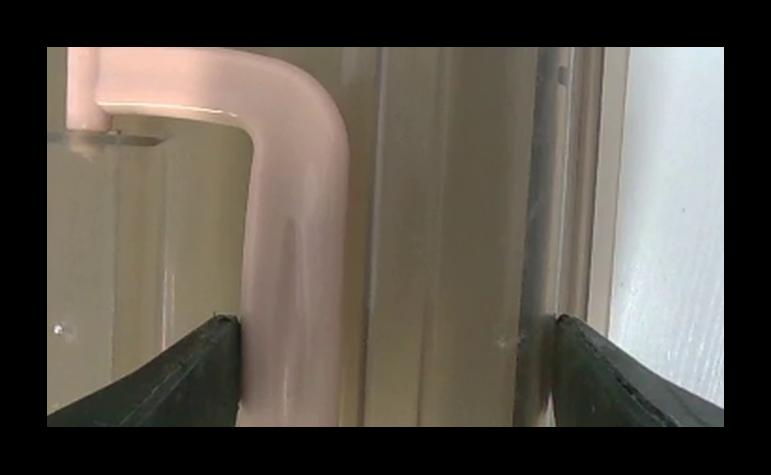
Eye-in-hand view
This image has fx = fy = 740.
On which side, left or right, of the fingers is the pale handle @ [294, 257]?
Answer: left
